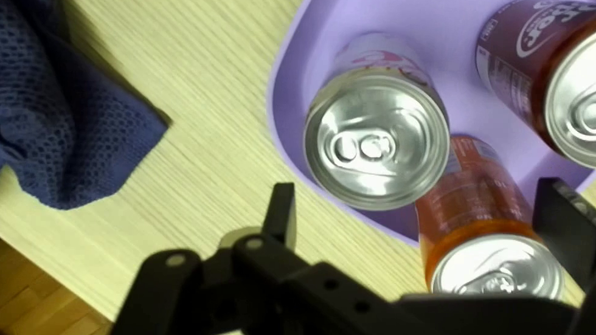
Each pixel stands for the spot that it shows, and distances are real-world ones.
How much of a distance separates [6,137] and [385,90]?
0.733 ft

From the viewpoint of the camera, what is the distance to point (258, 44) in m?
0.26

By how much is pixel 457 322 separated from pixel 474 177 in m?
0.13

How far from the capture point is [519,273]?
0.17m

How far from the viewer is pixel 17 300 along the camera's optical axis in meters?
1.40

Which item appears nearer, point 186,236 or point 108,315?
point 186,236

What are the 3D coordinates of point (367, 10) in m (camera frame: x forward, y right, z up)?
(0.239, 0.038, 0.086)

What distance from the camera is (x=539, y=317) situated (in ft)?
0.29

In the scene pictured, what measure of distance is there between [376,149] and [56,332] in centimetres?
156.8

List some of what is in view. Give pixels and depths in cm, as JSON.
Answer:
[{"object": "orange can", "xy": [480, 208], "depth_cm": 18.2}, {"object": "silver can", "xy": [376, 128], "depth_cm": 15.6}, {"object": "red can", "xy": [595, 73], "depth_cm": 14.1}]

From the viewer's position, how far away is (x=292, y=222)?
0.15 meters

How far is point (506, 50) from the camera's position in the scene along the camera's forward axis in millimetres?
190

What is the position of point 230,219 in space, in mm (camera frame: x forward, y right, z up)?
(309, -45, -35)

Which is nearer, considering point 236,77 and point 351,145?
point 351,145

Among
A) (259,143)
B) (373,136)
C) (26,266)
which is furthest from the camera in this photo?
(26,266)

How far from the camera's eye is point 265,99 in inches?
10.70

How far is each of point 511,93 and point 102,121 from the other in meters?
0.23

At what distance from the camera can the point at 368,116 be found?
0.15 m
